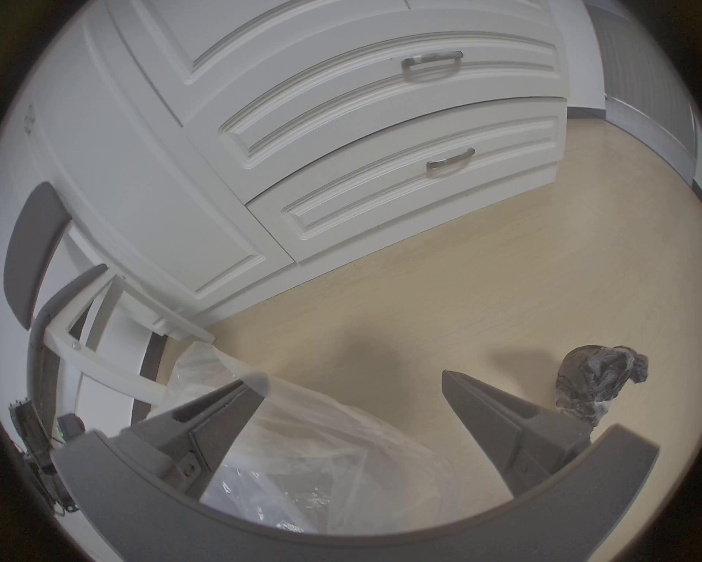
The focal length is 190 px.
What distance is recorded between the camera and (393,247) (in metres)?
0.467

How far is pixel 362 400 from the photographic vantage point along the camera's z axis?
0.970 feet

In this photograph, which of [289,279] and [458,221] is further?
[289,279]

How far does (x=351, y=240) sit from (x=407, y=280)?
157 millimetres

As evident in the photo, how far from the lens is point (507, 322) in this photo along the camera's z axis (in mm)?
261

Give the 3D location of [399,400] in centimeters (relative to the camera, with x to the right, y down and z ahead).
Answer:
(7.8, 19.2, 27.2)

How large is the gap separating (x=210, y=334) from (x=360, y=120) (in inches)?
29.11

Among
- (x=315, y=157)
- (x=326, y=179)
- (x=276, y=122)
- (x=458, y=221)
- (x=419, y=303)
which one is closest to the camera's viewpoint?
(x=276, y=122)

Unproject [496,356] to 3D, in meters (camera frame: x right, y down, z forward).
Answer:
(0.230, 0.118, 0.242)

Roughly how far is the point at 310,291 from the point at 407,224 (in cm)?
29.9

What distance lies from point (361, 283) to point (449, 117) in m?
0.384

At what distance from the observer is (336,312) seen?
1.399 ft

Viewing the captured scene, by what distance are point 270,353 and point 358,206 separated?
0.403 m

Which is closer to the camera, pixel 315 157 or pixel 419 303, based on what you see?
pixel 315 157

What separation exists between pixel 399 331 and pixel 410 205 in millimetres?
262

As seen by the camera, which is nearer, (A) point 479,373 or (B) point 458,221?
(A) point 479,373

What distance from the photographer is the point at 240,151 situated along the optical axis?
0.805ft

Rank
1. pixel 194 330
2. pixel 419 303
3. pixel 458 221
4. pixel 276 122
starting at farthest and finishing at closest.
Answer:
pixel 194 330 > pixel 458 221 > pixel 419 303 > pixel 276 122

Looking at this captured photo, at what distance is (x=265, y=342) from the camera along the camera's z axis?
0.461 metres

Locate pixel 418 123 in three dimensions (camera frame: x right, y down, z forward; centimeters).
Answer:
(11.4, -26.8, 25.4)

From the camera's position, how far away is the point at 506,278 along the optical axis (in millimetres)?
301

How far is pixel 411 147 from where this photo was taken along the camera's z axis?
0.287 meters

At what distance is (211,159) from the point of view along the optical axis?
24.1 cm
